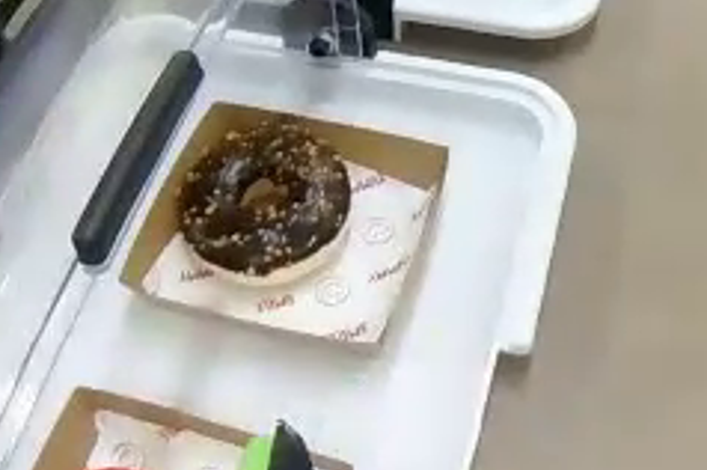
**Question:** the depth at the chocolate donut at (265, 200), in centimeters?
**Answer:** 55.4

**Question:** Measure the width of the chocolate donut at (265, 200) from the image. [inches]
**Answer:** 3.5

